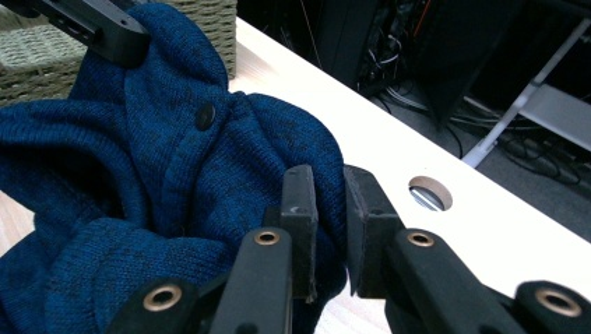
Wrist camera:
[request] Which object has the greater depth, the surface at (210, 90) or the cardigan at (175, 161)?
[reply] The surface at (210, 90)
[request] Distance of the surface at (333, 104) from the lens?
[reply] 42.1 cm
[request] If I'm looking through this camera, how far away is the surface at (397, 157)?
[reply] 36.6 cm
[request] What's the depth to the surface at (376, 76)?
[reply] 163.8 cm
[request] Need depth of the surface at (456, 41) from the camera.
[reply] 142.8 cm
[request] Next, the distance between the cardigan at (175, 161) and the surface at (336, 56).
[reply] 143.8 cm
[request] Would you say the surface at (336, 56) sits under 80 cm away from the camera? Return a boolean.
[reply] False
[request] Find the distance between the surface at (136, 175) and the camera.
[reply] 12.7 cm
